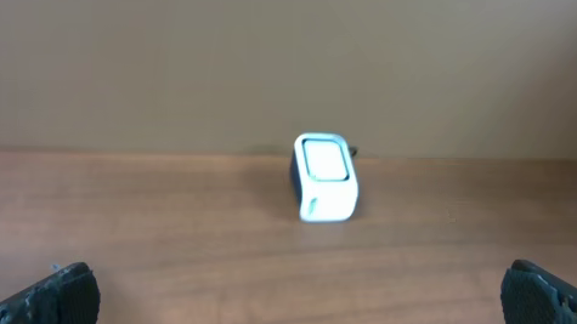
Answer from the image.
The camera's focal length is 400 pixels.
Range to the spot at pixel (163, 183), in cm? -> about 62.7 cm
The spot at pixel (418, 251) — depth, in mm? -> about 598 mm
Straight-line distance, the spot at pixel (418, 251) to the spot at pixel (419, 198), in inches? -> about 5.2 in
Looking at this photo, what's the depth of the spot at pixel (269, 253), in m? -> about 0.552 m
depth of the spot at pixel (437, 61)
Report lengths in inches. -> about 26.8 in
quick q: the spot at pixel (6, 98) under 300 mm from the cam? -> no
